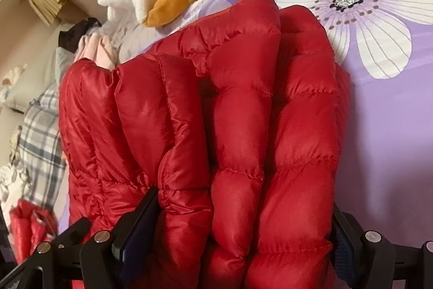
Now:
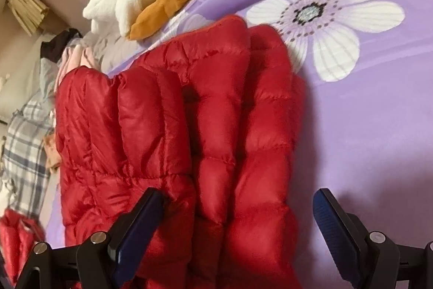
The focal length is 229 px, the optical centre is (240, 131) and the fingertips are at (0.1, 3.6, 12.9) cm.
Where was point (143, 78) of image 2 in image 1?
[145, 71]
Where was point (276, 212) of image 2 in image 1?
[315, 251]
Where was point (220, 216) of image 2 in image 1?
[241, 248]
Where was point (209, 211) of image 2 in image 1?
[227, 239]
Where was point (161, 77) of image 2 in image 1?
[167, 68]
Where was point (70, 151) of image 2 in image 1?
[70, 155]
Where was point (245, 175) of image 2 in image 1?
[275, 198]
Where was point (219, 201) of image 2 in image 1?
[240, 228]
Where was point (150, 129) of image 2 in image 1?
[155, 132]
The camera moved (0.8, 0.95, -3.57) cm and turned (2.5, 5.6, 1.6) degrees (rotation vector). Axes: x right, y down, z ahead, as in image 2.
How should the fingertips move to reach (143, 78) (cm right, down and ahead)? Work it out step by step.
Match in image 1: (145, 71)
Lens distortion: too large to triangulate
Depth ≈ 12.5 cm
Right of the camera ≈ -5.8 cm
Down from the camera ≈ -3.1 cm
Offset = (right, down, depth) - fingertips = (-5.8, -3.1, 12.5) - (0.1, 3.6, 12.9) = (-5.9, -6.7, -0.4) cm
Between the fingers? no
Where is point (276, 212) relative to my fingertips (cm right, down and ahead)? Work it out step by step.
Match in image 1: (315, 251)
Lens distortion: too large to triangulate
Depth ≈ 11.0 cm
Right of the camera ≈ 1.8 cm
Down from the camera ≈ 4.1 cm
Offset = (right, down, depth) - fingertips = (1.8, 4.1, 11.0) - (0.1, 3.6, 12.9) = (1.7, 0.5, -1.9) cm
Between the fingers? yes
